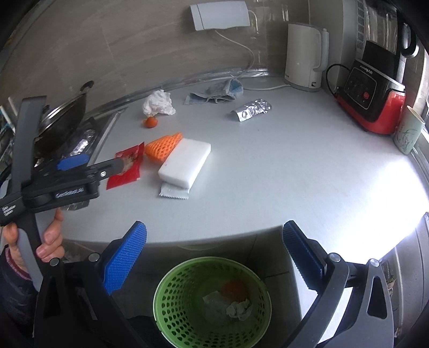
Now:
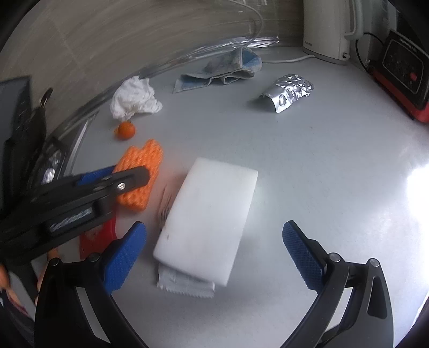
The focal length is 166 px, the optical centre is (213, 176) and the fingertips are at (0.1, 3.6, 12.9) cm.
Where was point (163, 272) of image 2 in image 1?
[163, 187]
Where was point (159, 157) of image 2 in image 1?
[179, 140]
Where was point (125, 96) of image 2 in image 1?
[154, 101]
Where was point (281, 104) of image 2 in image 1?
[243, 116]
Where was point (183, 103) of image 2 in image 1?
[188, 112]
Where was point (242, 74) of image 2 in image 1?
[227, 97]
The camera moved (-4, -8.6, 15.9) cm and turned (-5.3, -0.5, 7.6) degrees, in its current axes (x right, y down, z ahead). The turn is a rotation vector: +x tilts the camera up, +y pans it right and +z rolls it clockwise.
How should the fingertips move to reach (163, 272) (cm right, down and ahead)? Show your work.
Same point in image 1: (163, 187)
Lens distortion: too large to triangulate
Depth by eye ≈ 12.7 cm
Right of the camera ≈ -4.6 cm
Down from the camera ≈ 8.8 cm
From the fingertips = (right, down, depth) - fingertips = (-4.6, 8.8, 12.7) - (0.1, 3.6, 12.9) = (-4.7, 5.2, -0.2) cm
Between the fingers? no
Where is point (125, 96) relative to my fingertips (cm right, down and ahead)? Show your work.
Same point in image 1: (154, 101)
Lens distortion: too large to triangulate
Depth by eye ≈ 23.6 cm
Right of the camera ≈ -15.4 cm
Down from the camera ≈ -13.9 cm
From the fingertips = (right, down, depth) - fingertips = (-15.4, -13.9, 23.6) - (0.1, 3.6, 12.9) = (-15.5, -17.5, 10.7) cm
Between the fingers? no
